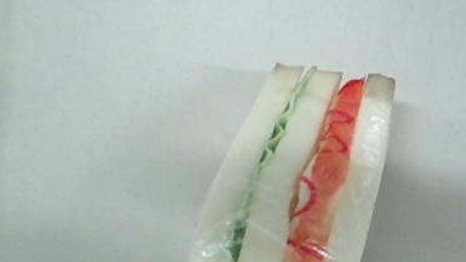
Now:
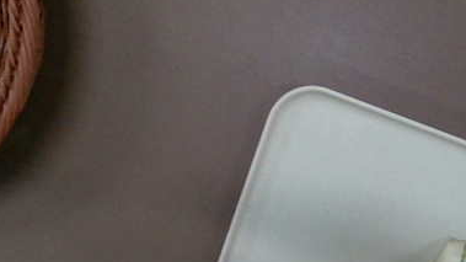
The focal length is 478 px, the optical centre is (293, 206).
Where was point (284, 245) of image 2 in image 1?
[53, 153]
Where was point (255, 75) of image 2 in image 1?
out of view
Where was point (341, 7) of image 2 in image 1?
out of view
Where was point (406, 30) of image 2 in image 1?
out of view
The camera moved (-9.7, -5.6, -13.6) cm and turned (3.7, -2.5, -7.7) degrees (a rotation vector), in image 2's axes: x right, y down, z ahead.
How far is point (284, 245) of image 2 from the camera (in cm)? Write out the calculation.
Match in image 1: (53, 153)
Lens distortion: small
Corrected for the turn = (53, 153) rotated by (-3.7, 2.5, 7.7) degrees = (87, 155)
Disparity in x = 87 - 284 = -197 px
Pixels from centre = 87 - 293 = -206 px
Depth = (focal length × move right - pixels from centre × move ahead) / disparity = (478 × (-9.7) - (-206) × (-13.6)) / (-197) = (-4636.6 - 2801.6) / (-197) = -7438.2 / (-197) = 37.8 cm
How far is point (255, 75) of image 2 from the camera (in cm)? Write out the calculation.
Match in image 1: out of view, so can't triangulate
Estimated depth ≈ 35.5 cm
